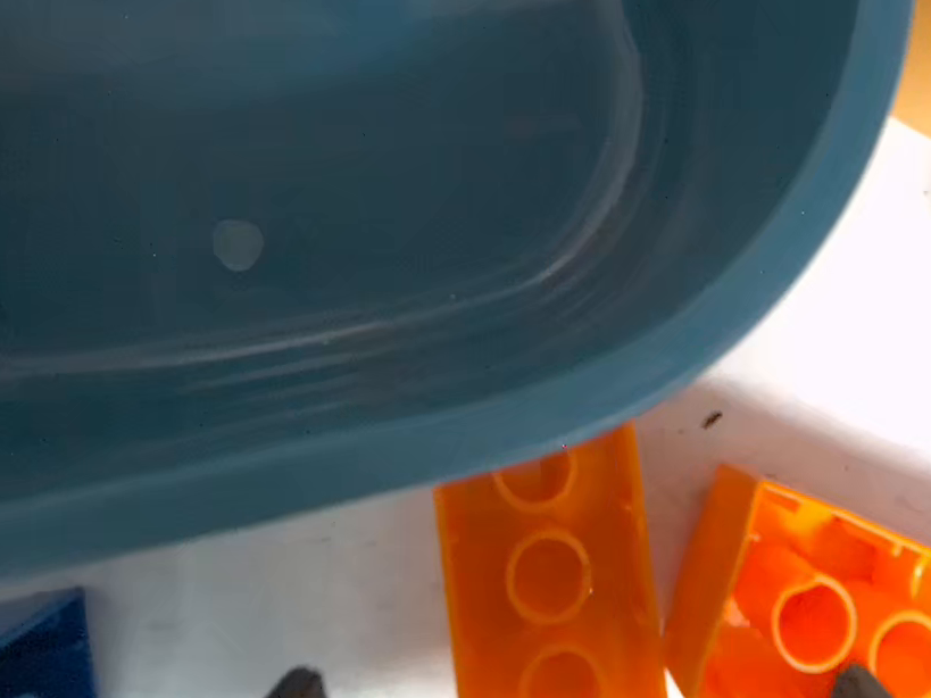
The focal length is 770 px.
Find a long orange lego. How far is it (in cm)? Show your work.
Position in the image: (542, 525)
Opposite edges: (452, 640), (658, 615)
Apparent size = √((658 - 452)² + (640 - 615)²) = 208 px
Actual size ≈ 3.0 cm
Distance = focal length × actual size / apparent size = 770 × 3.0 / 208 = 11.1 cm
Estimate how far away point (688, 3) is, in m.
0.117
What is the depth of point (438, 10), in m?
0.131
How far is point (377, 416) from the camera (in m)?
0.068
